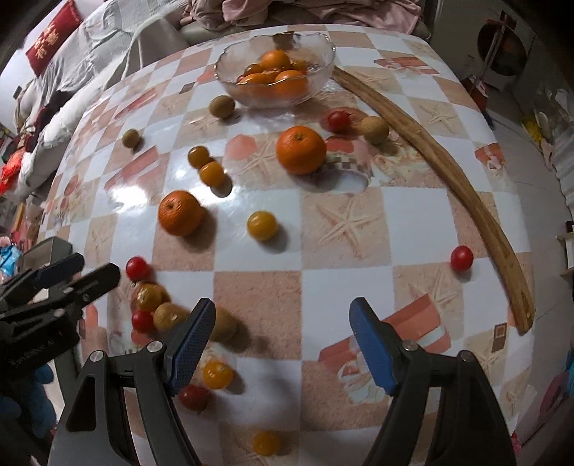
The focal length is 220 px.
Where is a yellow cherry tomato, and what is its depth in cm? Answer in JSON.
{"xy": [262, 224], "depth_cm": 14.7}
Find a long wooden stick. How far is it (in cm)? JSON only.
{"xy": [435, 154], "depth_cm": 14.7}
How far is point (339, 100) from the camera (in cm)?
18.8
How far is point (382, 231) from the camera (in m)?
0.151
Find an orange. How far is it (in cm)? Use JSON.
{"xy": [300, 149], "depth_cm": 14.5}
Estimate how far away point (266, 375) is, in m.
0.137
